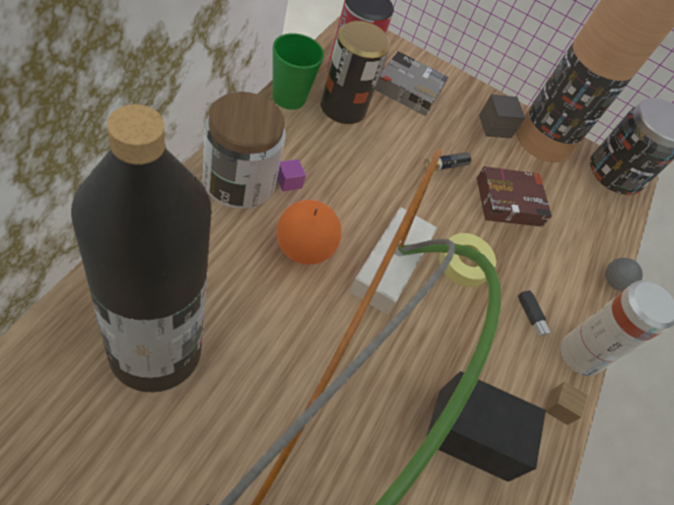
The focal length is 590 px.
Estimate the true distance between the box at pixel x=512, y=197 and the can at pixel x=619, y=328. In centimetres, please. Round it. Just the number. 23
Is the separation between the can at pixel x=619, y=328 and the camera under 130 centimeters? yep
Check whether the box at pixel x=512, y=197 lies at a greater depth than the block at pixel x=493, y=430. yep
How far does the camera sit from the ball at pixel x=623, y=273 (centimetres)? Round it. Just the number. 72
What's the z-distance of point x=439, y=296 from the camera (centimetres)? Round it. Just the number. 68
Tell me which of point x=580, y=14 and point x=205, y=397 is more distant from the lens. point x=580, y=14
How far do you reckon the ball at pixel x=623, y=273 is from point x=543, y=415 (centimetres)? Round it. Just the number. 25
